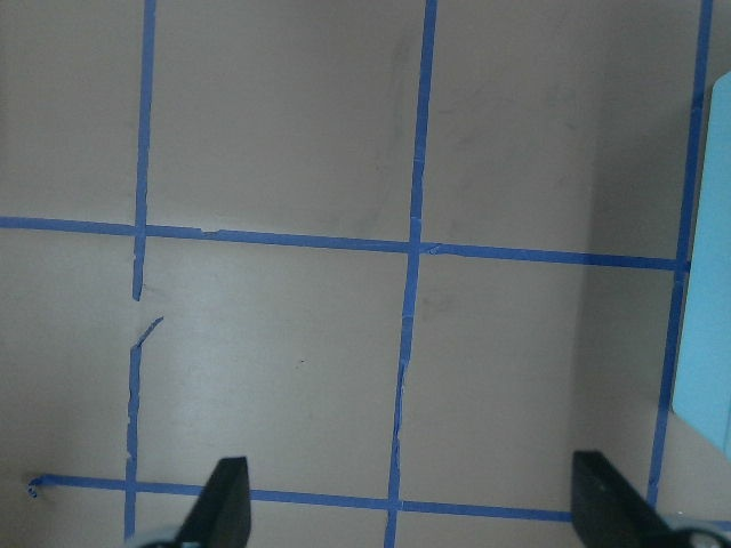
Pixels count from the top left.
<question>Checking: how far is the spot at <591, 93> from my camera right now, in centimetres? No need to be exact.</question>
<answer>46 centimetres</answer>
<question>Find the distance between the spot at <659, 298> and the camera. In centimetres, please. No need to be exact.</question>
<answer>47 centimetres</answer>
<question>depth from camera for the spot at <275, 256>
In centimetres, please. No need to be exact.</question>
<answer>48 centimetres</answer>
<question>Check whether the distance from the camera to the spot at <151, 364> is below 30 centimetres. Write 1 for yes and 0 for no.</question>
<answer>0</answer>
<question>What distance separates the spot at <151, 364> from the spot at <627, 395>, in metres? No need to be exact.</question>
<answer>0.43 metres</answer>
